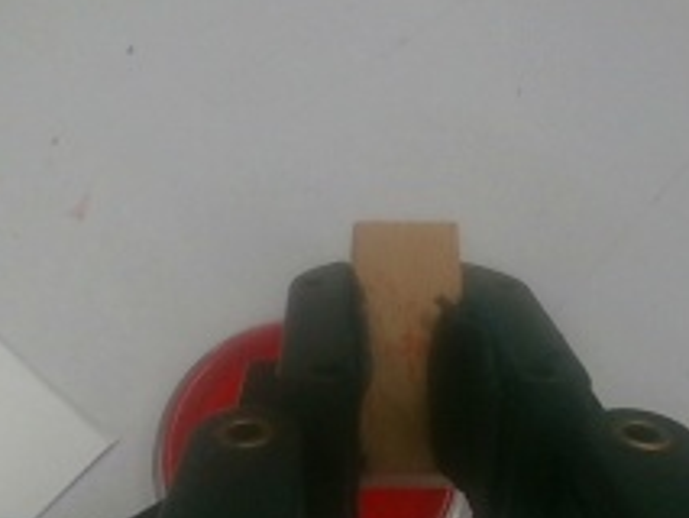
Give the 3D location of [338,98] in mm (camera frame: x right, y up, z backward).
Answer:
(-2, 61, -275)

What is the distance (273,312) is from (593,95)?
0.161 meters

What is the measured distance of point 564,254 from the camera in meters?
0.239

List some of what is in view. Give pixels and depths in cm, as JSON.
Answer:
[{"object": "wooden stamp block", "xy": [405, 305], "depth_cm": 10.1}]

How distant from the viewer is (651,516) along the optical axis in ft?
0.193

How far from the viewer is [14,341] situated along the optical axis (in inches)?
8.09

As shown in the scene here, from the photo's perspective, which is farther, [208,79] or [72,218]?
[208,79]

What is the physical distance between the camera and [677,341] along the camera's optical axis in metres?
0.221

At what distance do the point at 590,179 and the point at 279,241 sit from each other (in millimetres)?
116

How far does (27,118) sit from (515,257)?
181 millimetres

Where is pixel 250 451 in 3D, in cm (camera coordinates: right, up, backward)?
(-0.9, -1.9, -6.8)

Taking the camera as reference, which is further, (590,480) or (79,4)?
(79,4)

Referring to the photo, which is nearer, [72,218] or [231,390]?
[231,390]

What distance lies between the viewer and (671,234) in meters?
0.247

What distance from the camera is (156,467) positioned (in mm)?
186

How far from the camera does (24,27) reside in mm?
286

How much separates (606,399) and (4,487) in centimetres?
17.1

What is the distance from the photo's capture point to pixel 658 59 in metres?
0.301
